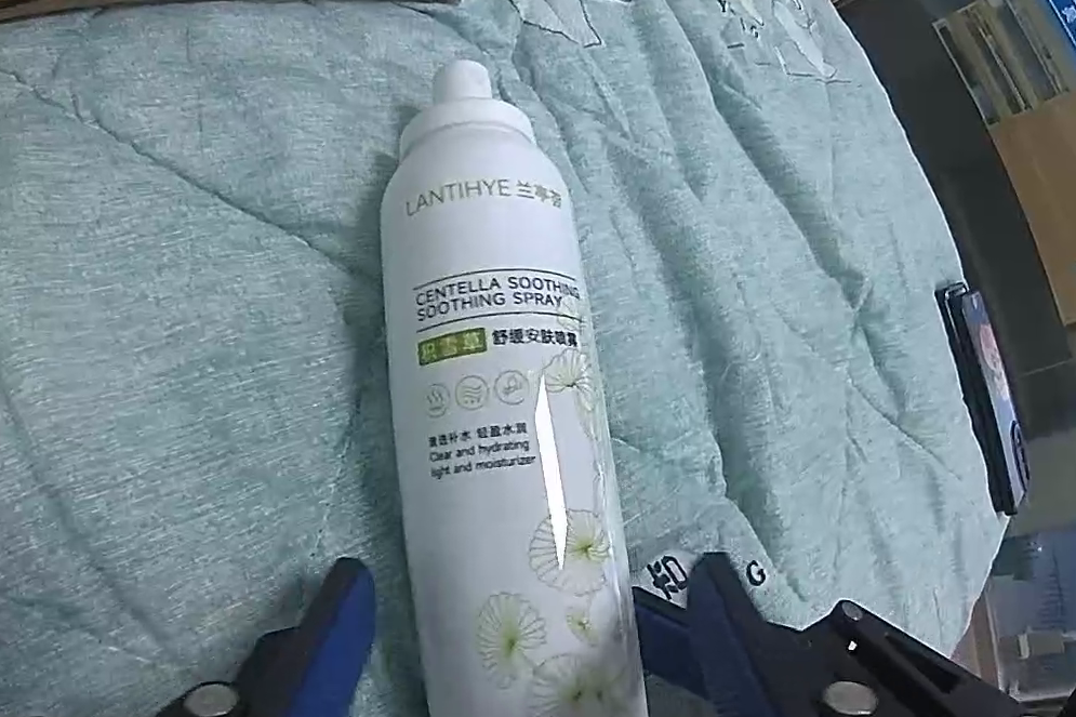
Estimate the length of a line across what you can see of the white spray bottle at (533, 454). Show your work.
Actual size ≈ 4.2 cm
Edges: (397, 474), (610, 444)
Apparent size = √((610 − 397)² + (474 − 444)²) = 215 px
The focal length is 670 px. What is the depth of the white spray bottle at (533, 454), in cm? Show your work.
Depth = focal length × actual size ÷ apparent size = 670 × 4.2 ÷ 215 = 13.1 cm
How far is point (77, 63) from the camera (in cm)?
11.2
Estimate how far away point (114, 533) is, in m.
0.101
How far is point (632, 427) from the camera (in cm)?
18.9
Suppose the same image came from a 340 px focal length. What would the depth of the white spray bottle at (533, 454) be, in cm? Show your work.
Depth = focal length × actual size ÷ apparent size = 340 × 4.2 ÷ 215 = 6.6 cm
